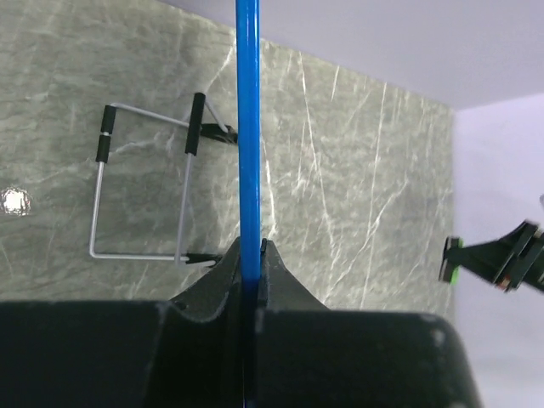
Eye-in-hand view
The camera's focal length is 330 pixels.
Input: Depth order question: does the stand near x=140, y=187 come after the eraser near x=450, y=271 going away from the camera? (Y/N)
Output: N
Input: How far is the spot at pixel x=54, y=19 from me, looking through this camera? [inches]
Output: around 11.6in
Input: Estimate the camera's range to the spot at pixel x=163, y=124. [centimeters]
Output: around 36.2cm
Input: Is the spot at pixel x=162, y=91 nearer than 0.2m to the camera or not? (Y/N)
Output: N
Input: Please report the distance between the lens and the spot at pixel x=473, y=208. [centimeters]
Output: around 87.9cm
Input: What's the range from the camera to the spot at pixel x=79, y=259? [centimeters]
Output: around 30.9cm
